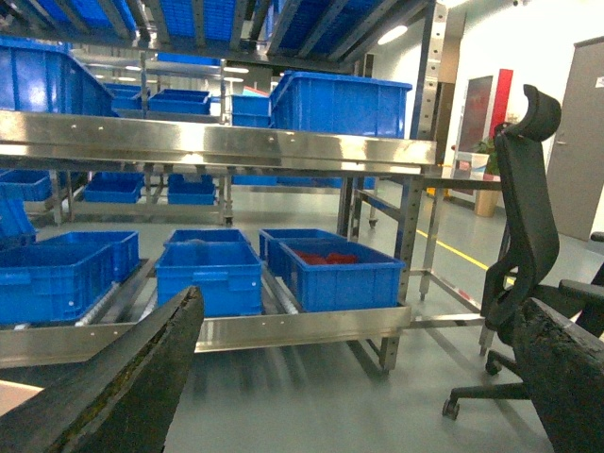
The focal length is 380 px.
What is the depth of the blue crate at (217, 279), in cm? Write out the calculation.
True size ≈ 30.2 cm
Edge pixels: (158, 281), (260, 278)
Size in pixels = sqrt((260 - 158)^2 + (281 - 278)^2) = 102 px
Distance = focal length * true size / size in pixels = 380 * 30.2 / 102 = 112.5 cm
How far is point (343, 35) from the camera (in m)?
1.31
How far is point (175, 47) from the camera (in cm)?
137.6
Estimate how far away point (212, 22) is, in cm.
126.0
